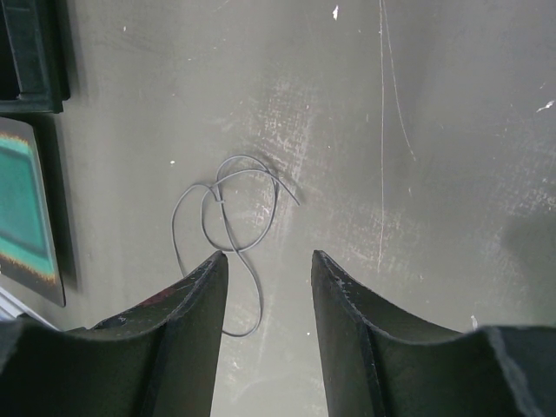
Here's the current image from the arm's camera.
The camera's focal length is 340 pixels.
**How far ahead, along the approach direction, is the speckled plate at (x=28, y=254) from the gripper fingers?**
14.2cm

**gripper has to go right for the speckled plate at (x=28, y=254)? Reply YES or NO.**
NO

